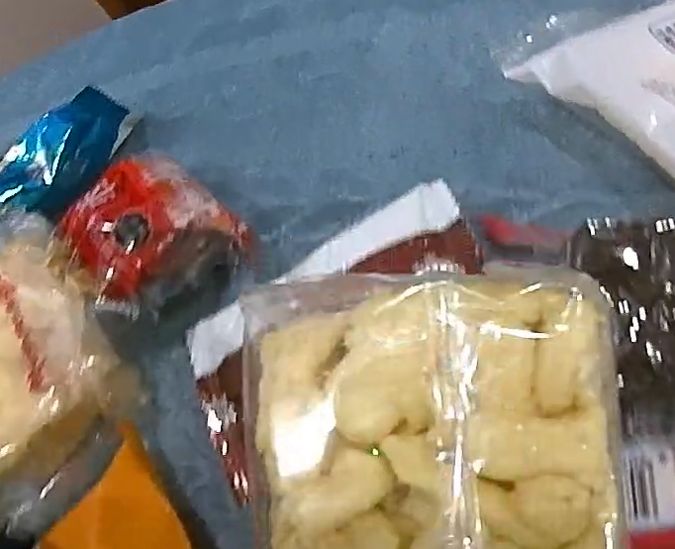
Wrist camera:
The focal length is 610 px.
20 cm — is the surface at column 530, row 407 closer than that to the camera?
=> Yep.
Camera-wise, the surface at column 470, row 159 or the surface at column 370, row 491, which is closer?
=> The surface at column 370, row 491.
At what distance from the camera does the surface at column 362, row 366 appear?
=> About 9.0 cm.
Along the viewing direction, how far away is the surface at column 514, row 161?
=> About 15.7 cm.
